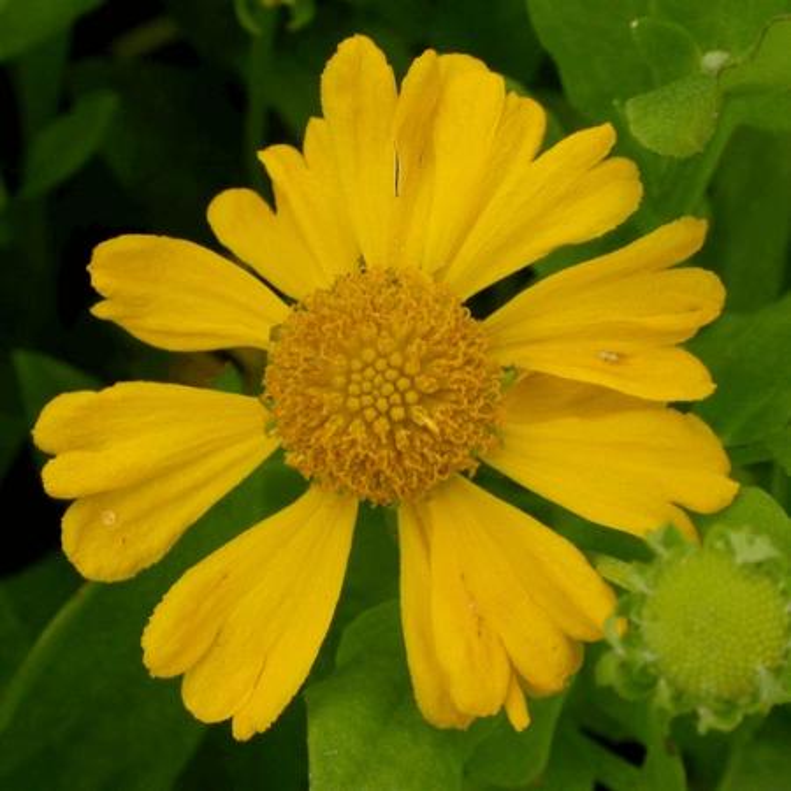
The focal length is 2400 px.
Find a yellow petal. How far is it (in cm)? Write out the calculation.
Pixel: (610, 456)
Opposite edges: (503, 422), (735, 493)
Span in the image = √((735 − 503)² + (493 − 422)²) = 243 px
Physical span ≈ 1.5 cm
Depth = focal length × physical span ÷ span in the image = 2400 × 1.5 ÷ 243 = 14.8 cm
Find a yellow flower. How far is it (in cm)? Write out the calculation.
Pixel: (399, 394)
Opposite edges: (146, 642), (631, 167)
Span in the image = √((631 − 146)² + (642 − 167)²) = 679 px
Physical span ≈ 4.3 cm
Depth = focal length × physical span ÷ span in the image = 2400 × 4.3 ÷ 679 = 15.2 cm
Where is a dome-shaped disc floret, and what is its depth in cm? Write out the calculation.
Pixel: (382, 385)
Opposite edges: (276, 329), (491, 445)
Span in the image = √((491 − 276)² + (445 − 329)²) = 244 px
Physical span ≈ 1.6 cm
Depth = focal length × physical span ÷ span in the image = 2400 × 1.6 ÷ 244 = 15.7 cm
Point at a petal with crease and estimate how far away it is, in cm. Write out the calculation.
Pixel: (255, 614)
Opposite edges: (187, 705), (341, 496)
Span in the image = √((341 − 187)² + (705 − 496)²) = 260 px
Physical span ≈ 1.7 cm
Depth = focal length × physical span ÷ span in the image = 2400 × 1.7 ÷ 260 = 15.7 cm
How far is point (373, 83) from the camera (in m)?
0.15
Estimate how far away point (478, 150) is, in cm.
15.3
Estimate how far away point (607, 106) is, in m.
0.17
